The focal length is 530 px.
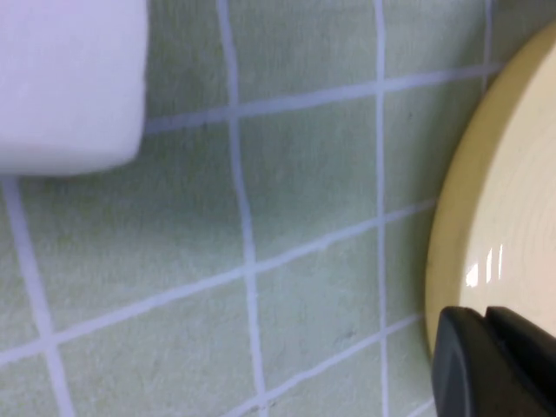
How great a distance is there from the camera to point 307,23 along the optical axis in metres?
0.13

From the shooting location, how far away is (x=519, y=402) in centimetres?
7.6

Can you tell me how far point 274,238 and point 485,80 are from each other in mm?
91

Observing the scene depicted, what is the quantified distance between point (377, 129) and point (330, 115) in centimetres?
1.8

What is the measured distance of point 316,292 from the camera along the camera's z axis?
5.83 inches

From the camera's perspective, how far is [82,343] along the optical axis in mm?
111

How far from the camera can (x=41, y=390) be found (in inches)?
4.27

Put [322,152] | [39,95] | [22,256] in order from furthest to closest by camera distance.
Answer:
1. [322,152]
2. [22,256]
3. [39,95]

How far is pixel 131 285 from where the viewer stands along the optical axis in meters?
0.12

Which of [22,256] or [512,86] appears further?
[512,86]

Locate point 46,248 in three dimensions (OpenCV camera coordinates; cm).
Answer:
(-4.4, 0.5, 10.3)

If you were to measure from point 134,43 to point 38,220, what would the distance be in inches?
1.78

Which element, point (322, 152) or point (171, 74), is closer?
point (171, 74)

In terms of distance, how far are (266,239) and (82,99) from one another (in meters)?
0.07

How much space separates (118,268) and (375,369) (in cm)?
9.6

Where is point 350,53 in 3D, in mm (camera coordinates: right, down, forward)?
(19, -43, 136)

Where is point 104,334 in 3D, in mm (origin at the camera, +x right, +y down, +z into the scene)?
(-37, 25, 114)

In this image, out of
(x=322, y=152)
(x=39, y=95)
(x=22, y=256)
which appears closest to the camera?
(x=39, y=95)

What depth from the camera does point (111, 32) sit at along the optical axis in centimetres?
6.9

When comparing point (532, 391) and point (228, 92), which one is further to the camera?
point (228, 92)

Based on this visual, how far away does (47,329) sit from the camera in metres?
0.11

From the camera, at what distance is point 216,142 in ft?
0.39

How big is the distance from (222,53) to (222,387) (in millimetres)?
82
